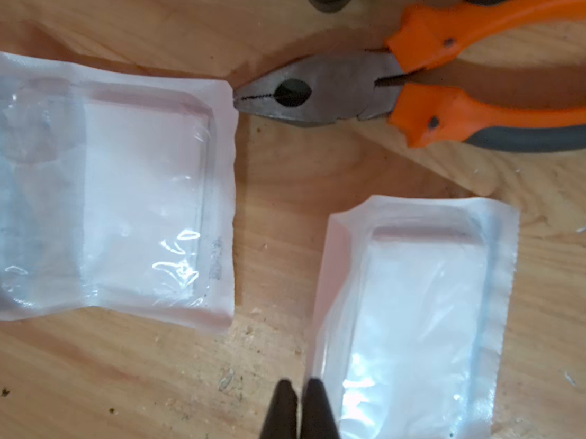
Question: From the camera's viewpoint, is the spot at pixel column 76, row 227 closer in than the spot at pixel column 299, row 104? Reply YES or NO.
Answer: NO

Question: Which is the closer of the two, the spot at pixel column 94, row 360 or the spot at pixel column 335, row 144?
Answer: The spot at pixel column 335, row 144 is nearer.

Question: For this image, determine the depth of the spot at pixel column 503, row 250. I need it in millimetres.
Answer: Approximately 134 mm.

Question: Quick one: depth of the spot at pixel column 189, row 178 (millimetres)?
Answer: Roughly 144 mm.

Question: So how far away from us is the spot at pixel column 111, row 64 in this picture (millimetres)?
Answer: About 146 mm.

